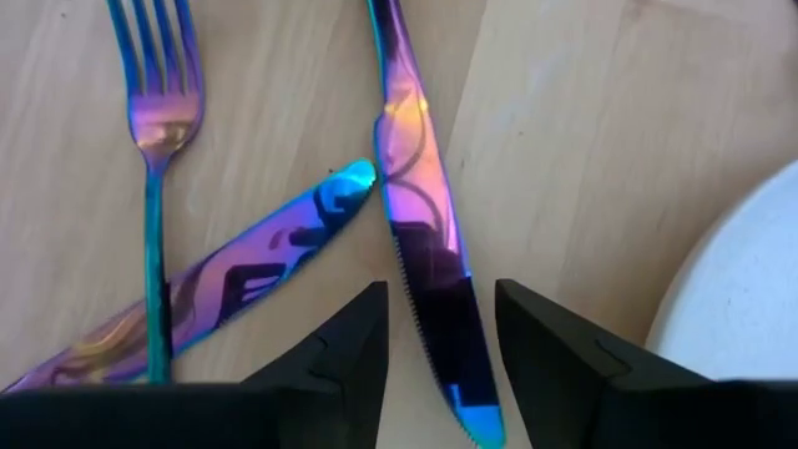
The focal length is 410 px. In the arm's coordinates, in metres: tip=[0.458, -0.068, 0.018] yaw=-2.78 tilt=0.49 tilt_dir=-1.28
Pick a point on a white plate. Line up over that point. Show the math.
White plate: at (736, 287)
Spot straight below the gripper: (435, 294)
Error right in the image ≈ 0.095 m
Error up in the image ≈ 0.003 m
Image right, in the arm's axes = (cos(yaw), sin(yaw)) = (cos(-2.78), sin(-2.78)) = (-0.935, -0.354)
Image up, in the arm's axes = (-sin(yaw), cos(yaw)) = (0.354, -0.935)
Move = error right × image right + error up × image up = 0.095 × (-0.935, -0.354) + 0.003 × (0.354, -0.935) = (-0.088, -0.036) m
New position = tip + move = (0.458, -0.068) + (-0.088, -0.036) = (0.370, -0.104) m
Distance to move = √((-0.088)² + (-0.036)²) = 0.095 m
Lined up already (within 0.02 m)? 0.095 ≥ 0.02, so no
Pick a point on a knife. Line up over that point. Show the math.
Knife: at (424, 250)
Spot straight below the gripper: (435, 294)
Error right in the image ≈ -0.004 m
Error up in the image ≈ 0.013 m
Image right, in the arm's axes = (cos(yaw), sin(yaw)) = (cos(-2.78), sin(-2.78)) = (-0.935, -0.354)
Image up, in the arm's axes = (-sin(yaw), cos(yaw)) = (0.354, -0.935)
Move = error right × image right + error up × image up = -0.004 × (-0.935, -0.354) + 0.013 × (0.354, -0.935) = (0.008, -0.011) m
New position = tip + move = (0.458, -0.068) + (0.008, -0.011) = (0.466, -0.079) m
Distance to move = √(0.008² + (-0.011)²) = 0.014 m
Lined up already (within 0.02 m)? 0.014 < 0.02, so yes
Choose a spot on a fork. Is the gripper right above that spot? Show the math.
Fork: at (157, 137)
Spot straight below the gripper: (435, 294)
Error right in the image ≈ -0.089 m
Error up in the image ≈ 0.048 m
Image right, in the arm's axes = (cos(yaw), sin(yaw)) = (cos(-2.78), sin(-2.78)) = (-0.935, -0.354)
Image up, in the arm's axes = (-sin(yaw), cos(yaw)) = (0.354, -0.935)
Move = error right × image right + error up × image up = -0.089 × (-0.935, -0.354) + 0.048 × (0.354, -0.935) = (0.100, -0.013) m
New position = tip + move = (0.458, -0.068) + (0.100, -0.013) = (0.558, -0.081) m
Distance to move = √(0.100² + (-0.013)²) = 0.101 m
Lined up (within 0.02 m)? 0.101 ≥ 0.02, so no
